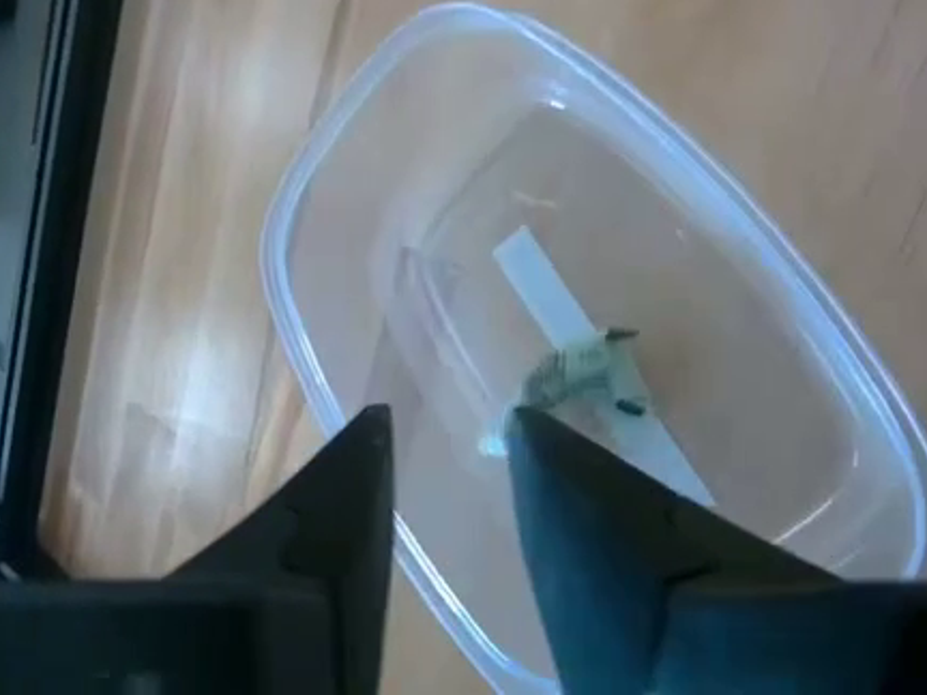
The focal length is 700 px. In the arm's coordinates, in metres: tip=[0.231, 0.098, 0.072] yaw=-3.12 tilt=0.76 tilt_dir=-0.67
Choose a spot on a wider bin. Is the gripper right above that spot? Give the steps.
Wider bin: pixel (599, 331)
Where the gripper would land: (604, 422)
Gap right in the image ≈ -0.002 m
Gap up in the image ≈ 0.022 m
Image right, in the arm's axes = (cos(yaw), sin(yaw)) = (cos(-3.12), sin(-3.12)) = (-1.000, -0.022)
Image up, in the arm's axes = (-sin(yaw), cos(yaw)) = (0.022, -1.000)
Move = gap right · image right + gap up · image up = -0.002 · (-1.000, -0.022) + 0.022 · (0.022, -1.000) = (0.002, -0.022) m
Target = tip + move = (0.231, 0.098) + (0.002, -0.022) = (0.233, 0.076) m
Length of the move = √(0.002² + (-0.022)²) = 0.022 m
Lined up (within 0.02 m)? 0.022 ≥ 0.02, so no
